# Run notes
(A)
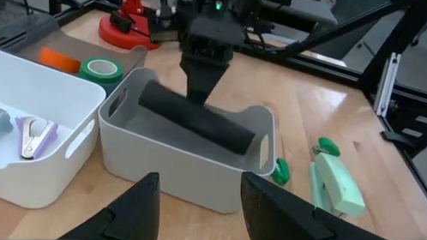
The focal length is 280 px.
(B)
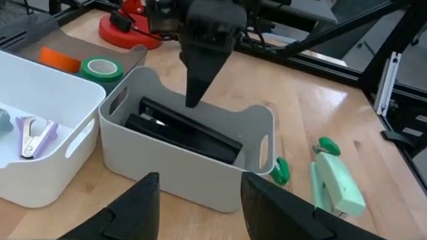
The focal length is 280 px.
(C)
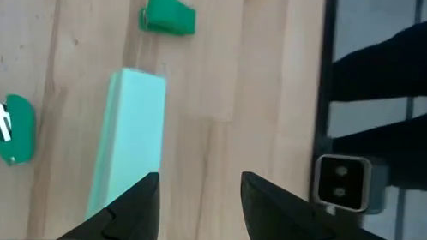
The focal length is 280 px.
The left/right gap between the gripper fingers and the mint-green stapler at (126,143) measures 0.036 m to the left.
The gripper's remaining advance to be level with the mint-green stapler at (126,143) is 0.043 m.
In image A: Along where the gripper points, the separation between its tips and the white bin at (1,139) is 0.212 m.
